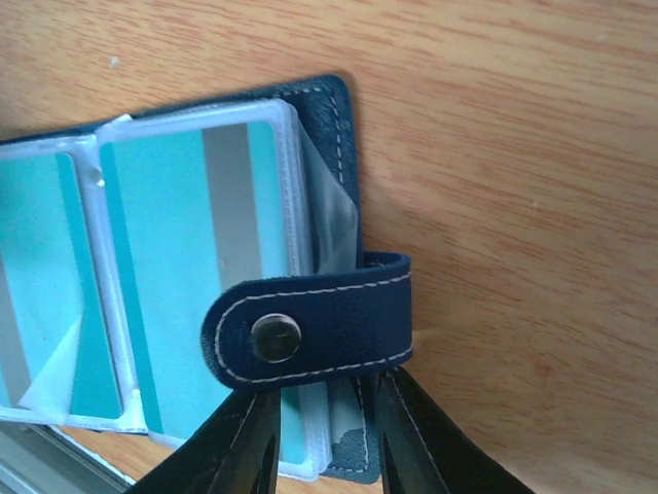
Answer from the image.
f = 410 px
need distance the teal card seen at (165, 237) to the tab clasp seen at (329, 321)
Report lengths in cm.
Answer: 5.6
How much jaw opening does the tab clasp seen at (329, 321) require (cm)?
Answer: 2.0
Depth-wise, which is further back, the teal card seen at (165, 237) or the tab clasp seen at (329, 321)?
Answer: teal card
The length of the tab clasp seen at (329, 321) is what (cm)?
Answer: 4.1
